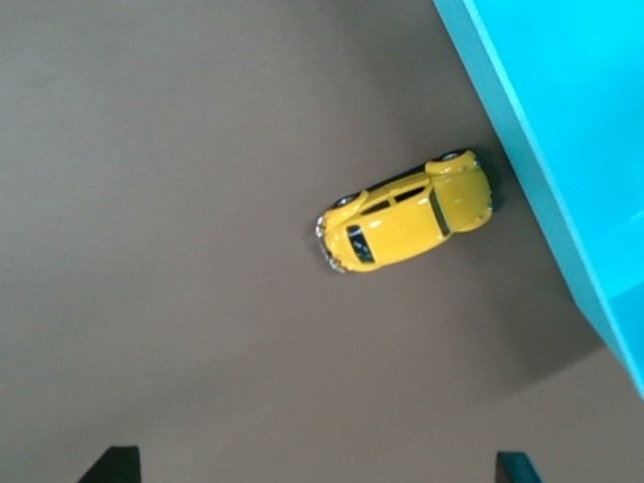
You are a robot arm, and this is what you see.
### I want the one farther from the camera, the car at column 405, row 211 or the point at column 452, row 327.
point at column 452, row 327

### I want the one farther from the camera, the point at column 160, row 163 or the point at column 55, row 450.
point at column 55, row 450

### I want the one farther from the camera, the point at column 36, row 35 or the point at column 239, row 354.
point at column 239, row 354

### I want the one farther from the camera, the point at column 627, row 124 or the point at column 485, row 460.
point at column 485, row 460

